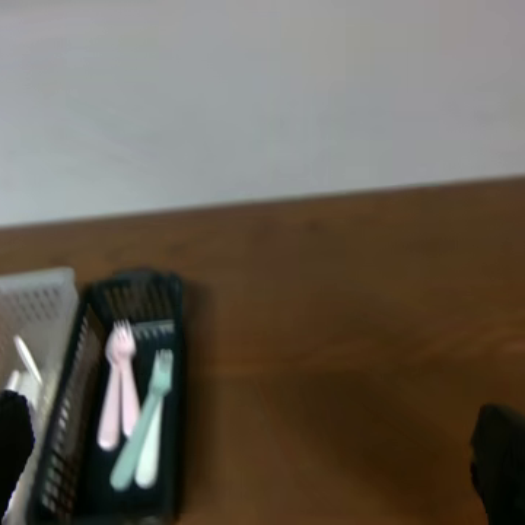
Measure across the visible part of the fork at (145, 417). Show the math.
True size ≈ 16.8 cm
Edges: (118, 490), (170, 351)
Size in the image = √((170 − 118)² + (490 − 351)²) = 148 px
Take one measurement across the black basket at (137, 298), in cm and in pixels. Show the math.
True size ≈ 13.6 cm
Edges: (55, 395), (183, 402)
Size in the image = √((183 − 55)² + (402 − 395)²) = 128 px
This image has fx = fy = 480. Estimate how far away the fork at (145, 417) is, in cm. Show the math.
Depth = focal length × true size ÷ size in the image = 480 × 16.8 ÷ 148 = 54.5 cm
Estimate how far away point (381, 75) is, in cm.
66.5
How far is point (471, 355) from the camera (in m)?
0.566
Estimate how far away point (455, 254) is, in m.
0.687
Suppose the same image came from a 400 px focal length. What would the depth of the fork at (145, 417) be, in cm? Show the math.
Depth = focal length × true size ÷ size in the image = 400 × 16.8 ÷ 148 = 45.4 cm
